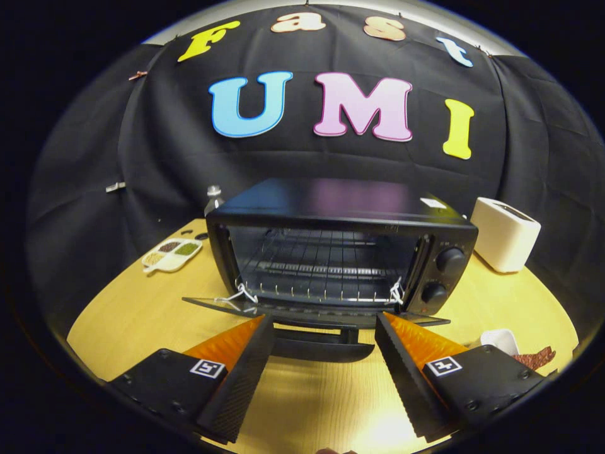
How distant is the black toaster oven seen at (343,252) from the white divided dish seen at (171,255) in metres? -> Around 0.428 m
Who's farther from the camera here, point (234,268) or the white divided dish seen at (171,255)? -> The white divided dish seen at (171,255)
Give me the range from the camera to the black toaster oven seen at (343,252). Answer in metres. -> Around 0.375 m
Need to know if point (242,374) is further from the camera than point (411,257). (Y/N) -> N
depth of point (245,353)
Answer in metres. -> Around 0.086 m
